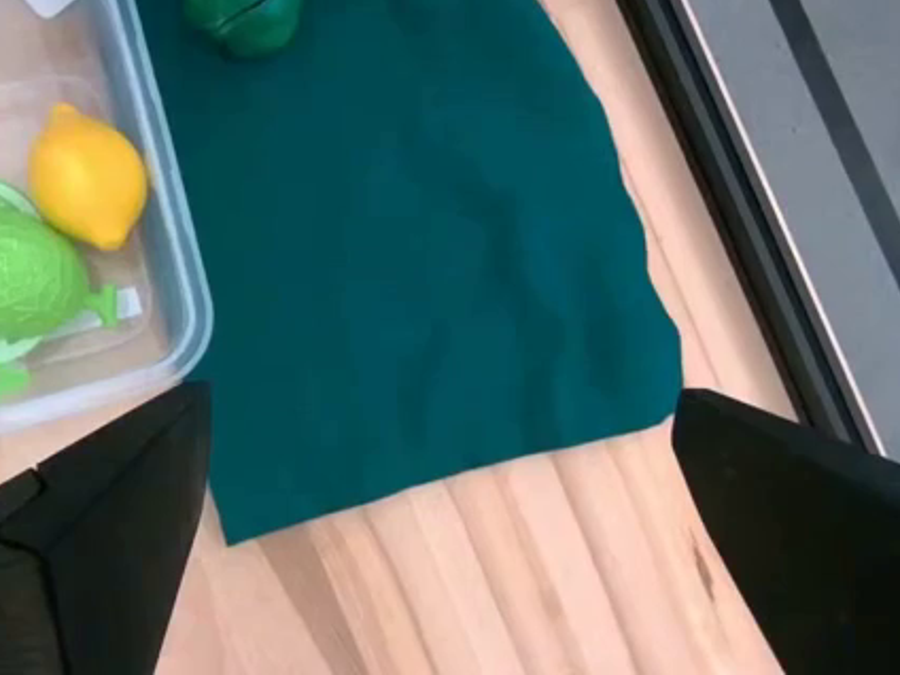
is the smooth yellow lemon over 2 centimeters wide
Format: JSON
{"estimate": true}
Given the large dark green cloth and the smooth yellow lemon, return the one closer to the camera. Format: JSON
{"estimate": "smooth yellow lemon"}
